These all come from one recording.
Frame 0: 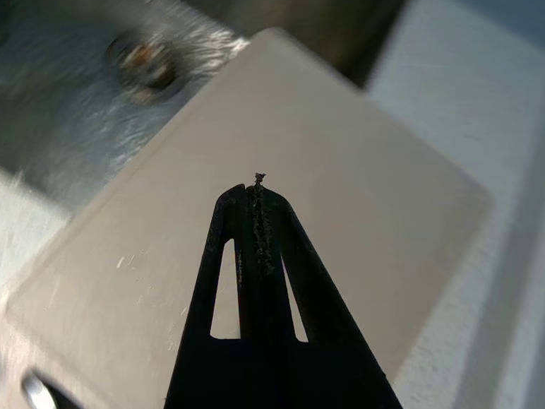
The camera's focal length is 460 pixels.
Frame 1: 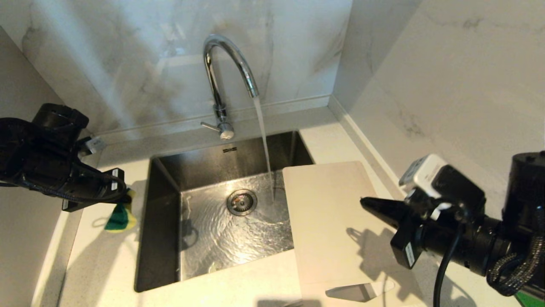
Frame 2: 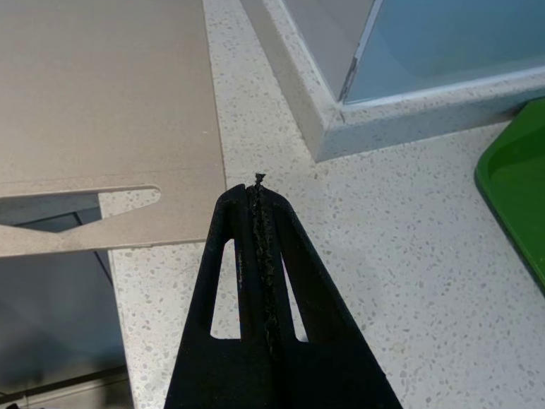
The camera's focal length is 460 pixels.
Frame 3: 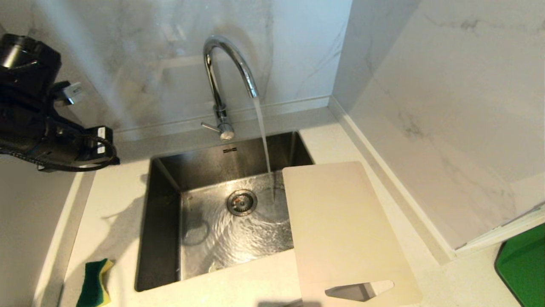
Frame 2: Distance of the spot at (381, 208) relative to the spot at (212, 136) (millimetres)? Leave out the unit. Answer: 142
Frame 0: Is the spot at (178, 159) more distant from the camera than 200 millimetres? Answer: Yes.
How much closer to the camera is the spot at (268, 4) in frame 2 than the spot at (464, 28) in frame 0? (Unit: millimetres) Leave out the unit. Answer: 93
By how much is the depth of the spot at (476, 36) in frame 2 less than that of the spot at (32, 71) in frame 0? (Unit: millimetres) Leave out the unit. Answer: 219
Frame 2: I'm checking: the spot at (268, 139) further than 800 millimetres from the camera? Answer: No.
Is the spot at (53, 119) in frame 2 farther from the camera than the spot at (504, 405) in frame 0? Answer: Yes.
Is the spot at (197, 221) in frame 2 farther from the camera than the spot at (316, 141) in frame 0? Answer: No.
